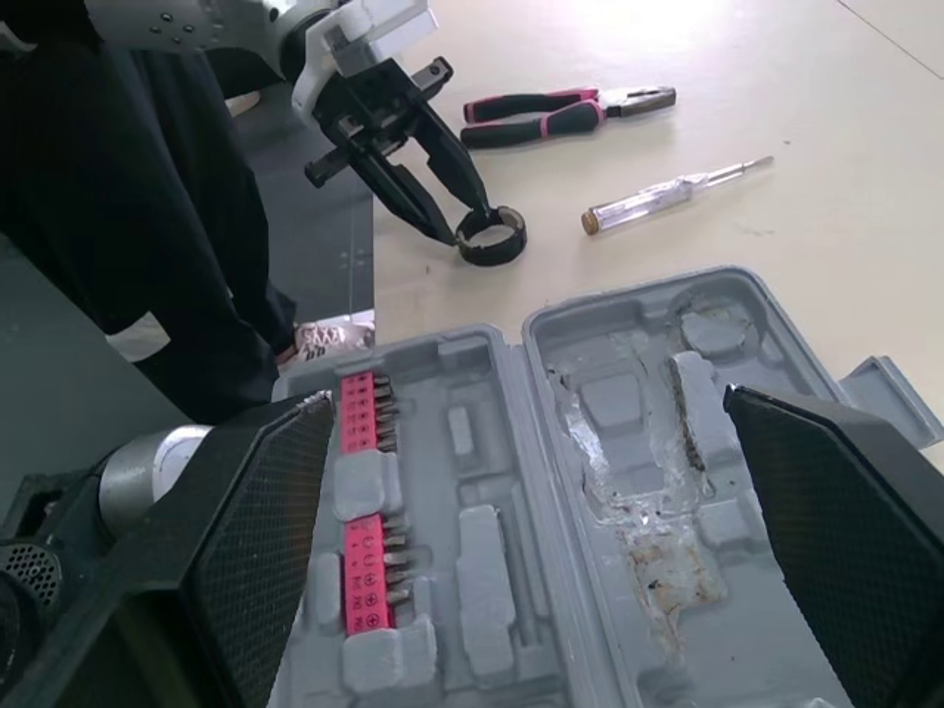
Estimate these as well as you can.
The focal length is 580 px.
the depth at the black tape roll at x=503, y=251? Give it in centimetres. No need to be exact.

approximately 34 cm

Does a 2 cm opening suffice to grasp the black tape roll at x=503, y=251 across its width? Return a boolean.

false

